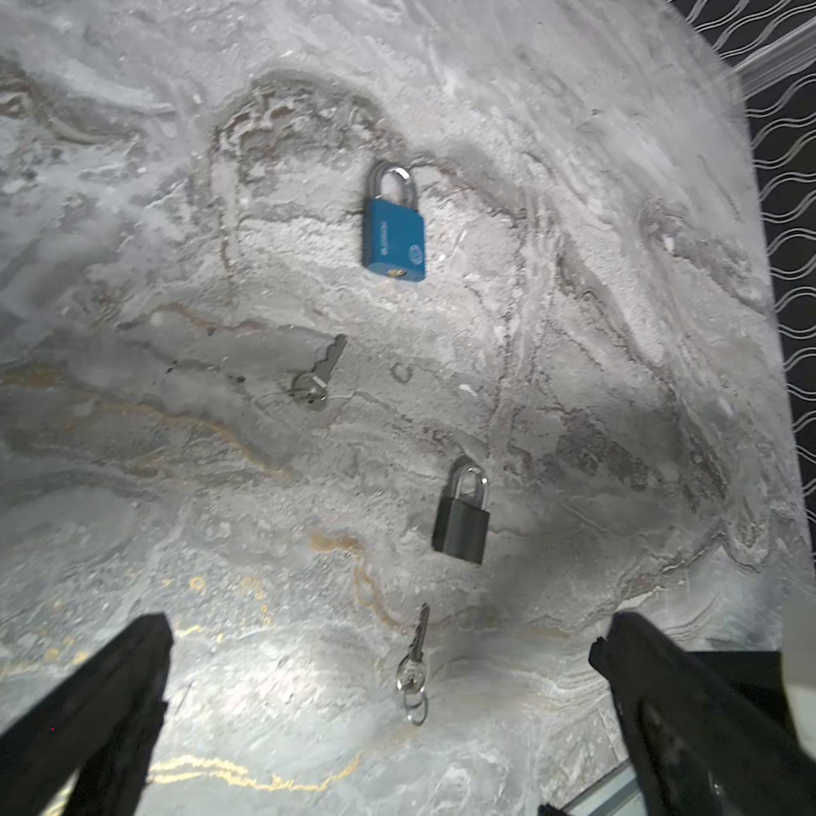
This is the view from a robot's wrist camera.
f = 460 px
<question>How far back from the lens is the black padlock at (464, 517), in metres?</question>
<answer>Looking through the camera, the black padlock at (464, 517) is about 0.254 m away.</answer>
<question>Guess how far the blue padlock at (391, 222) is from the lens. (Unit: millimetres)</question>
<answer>In this image, the depth of the blue padlock at (391, 222) is roughly 247 mm.</answer>
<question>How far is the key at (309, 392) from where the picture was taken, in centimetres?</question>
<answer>The distance between the lens and the key at (309, 392) is 21.8 cm.</answer>
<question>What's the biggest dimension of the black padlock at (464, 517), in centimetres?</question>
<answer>Physically, the black padlock at (464, 517) is about 5.2 cm in length.</answer>
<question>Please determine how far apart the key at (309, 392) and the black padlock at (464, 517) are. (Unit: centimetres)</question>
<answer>A string stretched from the key at (309, 392) to the black padlock at (464, 517) would measure 10.9 cm.</answer>
